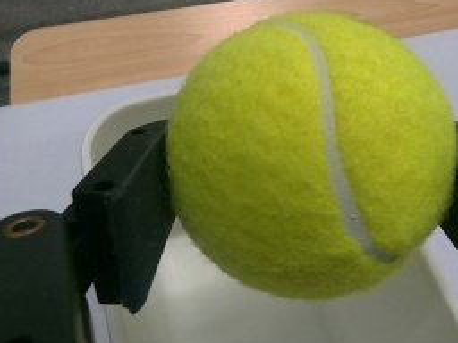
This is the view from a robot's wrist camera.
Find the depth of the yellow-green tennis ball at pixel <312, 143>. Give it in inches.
~2.3 in

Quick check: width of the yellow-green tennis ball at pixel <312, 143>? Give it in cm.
~5.3 cm

